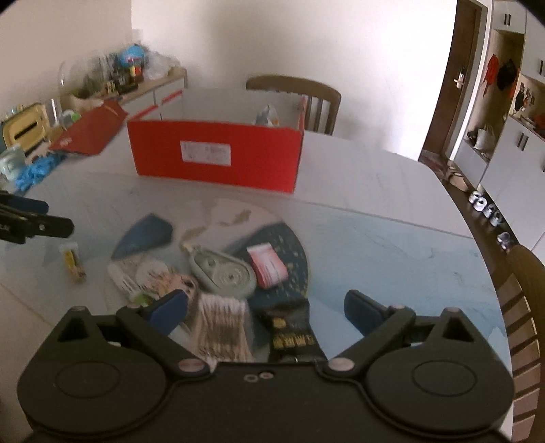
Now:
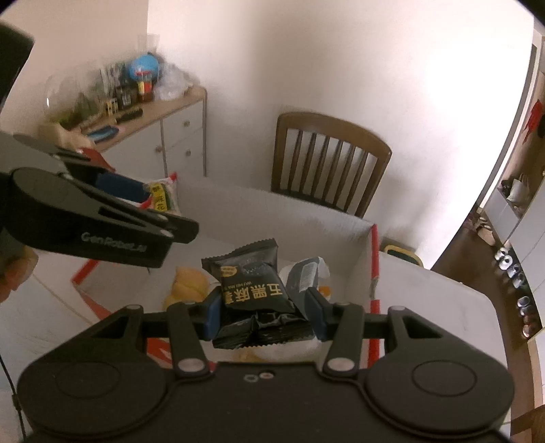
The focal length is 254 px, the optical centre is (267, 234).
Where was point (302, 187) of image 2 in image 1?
hidden
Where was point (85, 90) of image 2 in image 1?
[89, 73]
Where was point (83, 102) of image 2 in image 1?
[88, 82]
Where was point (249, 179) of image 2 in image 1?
hidden
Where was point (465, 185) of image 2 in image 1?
[414, 119]
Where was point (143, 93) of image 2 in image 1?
[134, 75]
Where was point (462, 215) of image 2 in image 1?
[418, 148]
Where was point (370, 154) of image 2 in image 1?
[324, 100]
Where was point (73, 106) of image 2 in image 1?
[81, 85]
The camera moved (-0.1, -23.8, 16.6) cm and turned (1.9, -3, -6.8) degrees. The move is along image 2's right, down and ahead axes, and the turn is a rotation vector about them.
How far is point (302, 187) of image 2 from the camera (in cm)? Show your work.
Match in image 1: hidden, so can't triangulate
Depth by eye ≈ 107.4 cm
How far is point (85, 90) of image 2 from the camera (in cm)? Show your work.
Match in image 1: (89, 73)
Lens distortion: too large to triangulate
Depth by eye ≈ 59.5 cm
